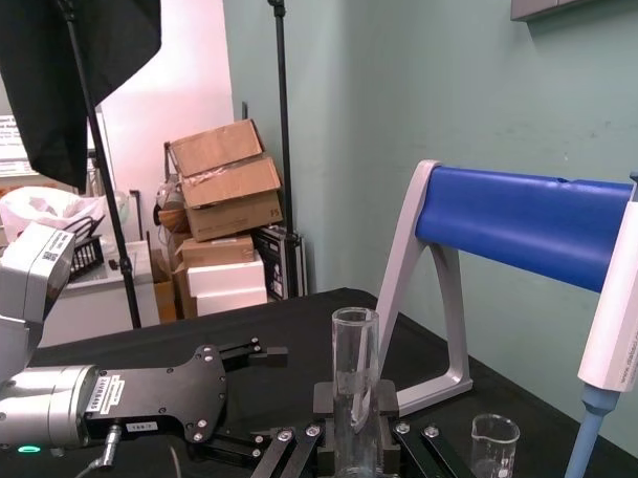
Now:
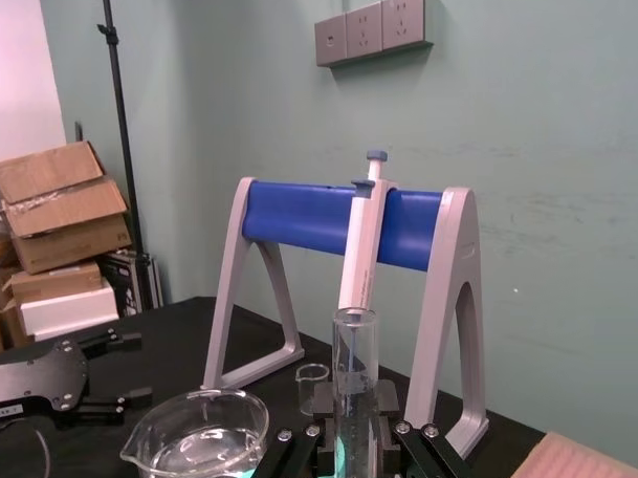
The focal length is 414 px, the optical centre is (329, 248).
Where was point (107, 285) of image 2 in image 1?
[258, 258]
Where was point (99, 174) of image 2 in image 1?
[258, 151]
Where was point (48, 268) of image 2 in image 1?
[211, 238]
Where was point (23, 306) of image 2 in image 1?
[189, 270]
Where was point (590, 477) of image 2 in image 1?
out of view
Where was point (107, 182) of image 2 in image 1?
[265, 159]
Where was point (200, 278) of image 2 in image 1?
[347, 263]
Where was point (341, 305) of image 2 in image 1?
[586, 379]
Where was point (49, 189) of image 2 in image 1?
[216, 164]
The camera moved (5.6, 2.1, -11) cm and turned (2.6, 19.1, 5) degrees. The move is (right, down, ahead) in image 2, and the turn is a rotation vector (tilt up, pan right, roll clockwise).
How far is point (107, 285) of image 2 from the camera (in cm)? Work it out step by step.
Same point in image 1: (258, 258)
Lens distortion: small
With the camera's turn undone = (258, 258) rotated by (-2.6, -19.1, -5) degrees = (103, 293)
Parallax in y = 293 - 285 = 8 px, too small to triangulate
Depth ≈ 171.3 cm
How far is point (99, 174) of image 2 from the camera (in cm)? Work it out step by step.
Same point in image 1: (258, 151)
Lens distortion: small
With the camera's turn undone = (258, 151) rotated by (-2.6, -19.1, -5) degrees = (94, 174)
Parallax in x = 94 - 99 = -5 px, too small to triangulate
Depth ≈ 168.7 cm
